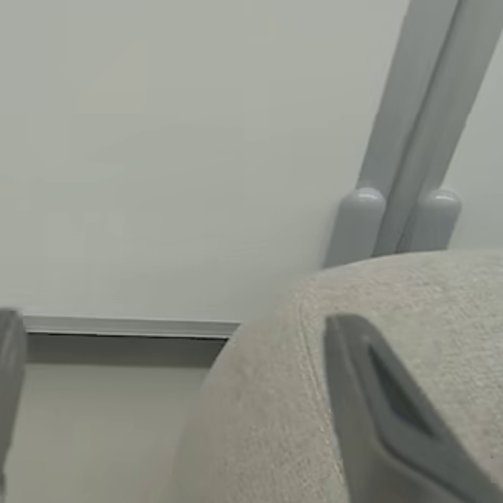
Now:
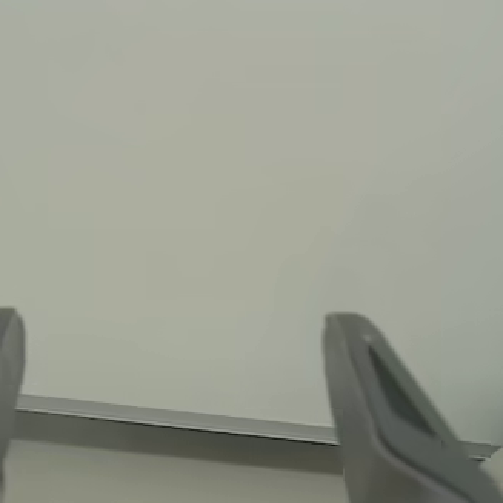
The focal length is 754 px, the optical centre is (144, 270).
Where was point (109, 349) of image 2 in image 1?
out of view
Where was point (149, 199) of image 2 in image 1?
out of view
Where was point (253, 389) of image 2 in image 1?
[63, 287]
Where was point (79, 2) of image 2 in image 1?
out of view
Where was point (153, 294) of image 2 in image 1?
out of view
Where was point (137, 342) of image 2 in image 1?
out of view
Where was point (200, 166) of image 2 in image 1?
out of view
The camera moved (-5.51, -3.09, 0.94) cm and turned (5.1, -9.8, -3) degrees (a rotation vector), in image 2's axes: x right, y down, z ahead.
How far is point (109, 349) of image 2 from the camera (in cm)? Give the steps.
In image 1: out of view, so can't triangulate
Estimated depth ~ 66.8 cm
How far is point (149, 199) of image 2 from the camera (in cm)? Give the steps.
In image 1: out of view, so can't triangulate
Estimated depth ~ 58.7 cm
